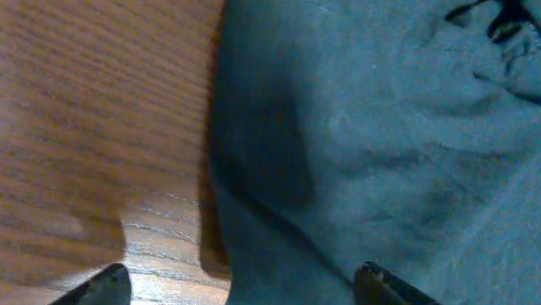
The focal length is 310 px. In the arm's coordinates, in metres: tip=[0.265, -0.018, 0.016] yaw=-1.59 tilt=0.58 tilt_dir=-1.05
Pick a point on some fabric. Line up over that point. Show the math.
Fabric: at (376, 128)
Where the gripper would land: (205, 245)
Error right in the image ≈ 0.084 m
Error up in the image ≈ 0.046 m
Image right, in the arm's axes = (cos(yaw), sin(yaw)) = (cos(-1.59), sin(-1.59)) = (-0.019, -1.000)
Image up, in the arm's axes = (-sin(yaw), cos(yaw)) = (1.000, -0.019)
Move = error right * image right + error up * image up = 0.084 * (-0.019, -1.000) + 0.046 * (1.000, -0.019) = (0.044, -0.085) m
New position = tip + move = (0.265, -0.018) + (0.044, -0.085) = (0.309, -0.103) m
Length of the move = sqrt(0.044^2 + (-0.085)^2) = 0.096 m
Lined up to begin with (within 0.02 m)? 0.096 >= 0.02, so no
